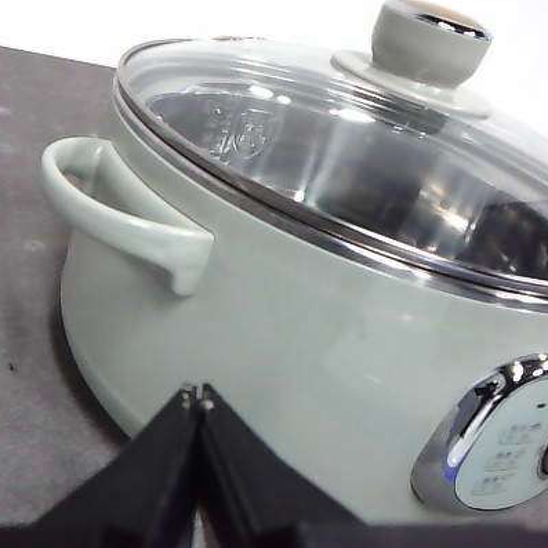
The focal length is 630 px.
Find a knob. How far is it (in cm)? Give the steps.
Location: (427, 43)
Endpoints: (376, 27), (481, 60)
Size in the image = sqrt((481 - 376)^2 + (60 - 27)^2) = 110 px
Real size ≈ 4.3 cm
Distance from the camera = focal length * real size / size in the image = 630 * 4.3 / 110 = 24.6 cm
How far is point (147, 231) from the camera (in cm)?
19.3
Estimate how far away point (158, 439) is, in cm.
10.4
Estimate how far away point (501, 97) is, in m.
1.014
